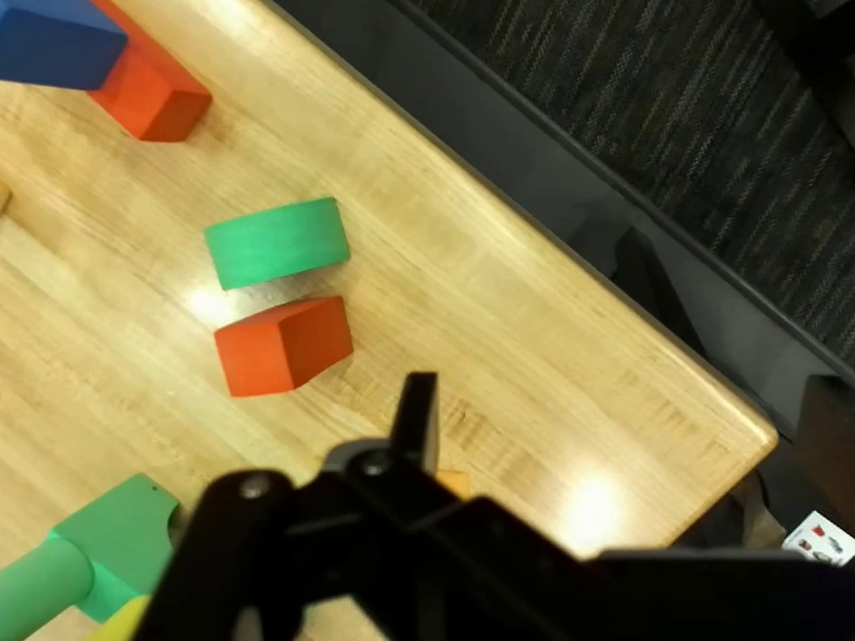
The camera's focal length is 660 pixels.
**Guess the length of the green half-round block at (279,242). Measure in cm. A rough figure will do.**
7cm.

**I'd like to know the width of the green half-round block at (279,242). Measure in cm. A rough figure will do.**
4cm.

**Estimate the camera's range to the blue block at (54,46). Measure in cm. A rough figure will do.**
31cm.

